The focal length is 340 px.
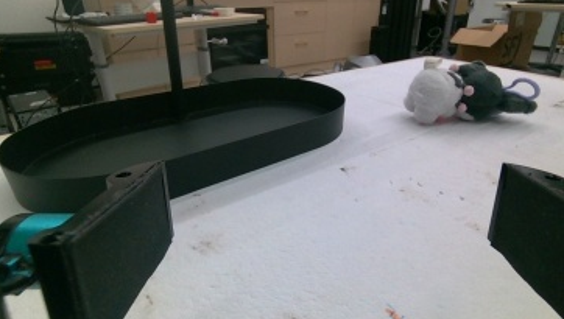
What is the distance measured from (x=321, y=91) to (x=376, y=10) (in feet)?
11.456

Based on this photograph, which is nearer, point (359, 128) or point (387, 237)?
point (387, 237)

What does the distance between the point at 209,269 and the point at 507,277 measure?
0.506 ft

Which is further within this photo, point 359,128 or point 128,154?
point 359,128

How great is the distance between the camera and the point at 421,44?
3.457 m

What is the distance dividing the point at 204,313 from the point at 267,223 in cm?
7.0

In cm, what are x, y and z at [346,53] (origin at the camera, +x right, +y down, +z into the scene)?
(66.6, -108.6, 343.1)

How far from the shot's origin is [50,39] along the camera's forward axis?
2261mm

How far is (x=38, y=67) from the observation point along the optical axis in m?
2.282

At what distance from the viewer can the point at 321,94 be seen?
388 mm

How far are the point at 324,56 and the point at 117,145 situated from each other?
125.34 inches

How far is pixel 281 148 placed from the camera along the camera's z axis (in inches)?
11.01

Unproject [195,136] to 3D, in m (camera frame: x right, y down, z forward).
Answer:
(-0.084, -0.023, 0.334)

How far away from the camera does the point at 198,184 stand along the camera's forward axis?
246 millimetres

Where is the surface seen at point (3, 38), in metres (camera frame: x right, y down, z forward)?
(-1.714, -0.751, 2.144)

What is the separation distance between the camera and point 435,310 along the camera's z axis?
0.153 meters

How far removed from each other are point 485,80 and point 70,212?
14.93 inches

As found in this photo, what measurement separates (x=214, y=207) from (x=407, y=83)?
0.393m

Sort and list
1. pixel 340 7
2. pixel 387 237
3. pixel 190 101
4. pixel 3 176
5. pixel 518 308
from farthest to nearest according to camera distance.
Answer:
pixel 340 7, pixel 190 101, pixel 3 176, pixel 387 237, pixel 518 308

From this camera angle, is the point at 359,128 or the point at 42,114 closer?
the point at 359,128

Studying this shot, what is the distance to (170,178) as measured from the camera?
230mm

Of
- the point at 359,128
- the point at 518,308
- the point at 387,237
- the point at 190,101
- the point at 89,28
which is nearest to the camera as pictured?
the point at 518,308

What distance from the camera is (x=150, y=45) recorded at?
2369mm
